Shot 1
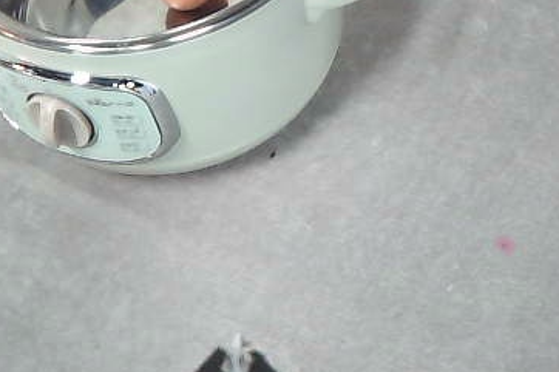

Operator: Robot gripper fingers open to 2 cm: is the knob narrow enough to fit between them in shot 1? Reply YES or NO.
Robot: NO
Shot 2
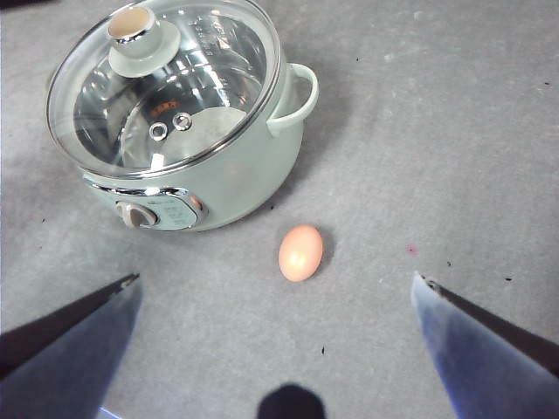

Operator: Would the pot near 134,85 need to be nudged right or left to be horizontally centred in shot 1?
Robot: right
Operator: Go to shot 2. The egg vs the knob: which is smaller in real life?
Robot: the knob
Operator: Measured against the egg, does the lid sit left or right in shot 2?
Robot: left
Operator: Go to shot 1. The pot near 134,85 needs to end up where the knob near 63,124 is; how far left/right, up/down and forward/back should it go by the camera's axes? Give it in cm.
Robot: 4.3 cm left / 1.7 cm down / 2.1 cm forward
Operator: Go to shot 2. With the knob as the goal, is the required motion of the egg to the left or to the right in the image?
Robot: left
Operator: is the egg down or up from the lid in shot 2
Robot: down
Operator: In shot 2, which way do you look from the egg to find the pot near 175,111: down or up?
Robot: up
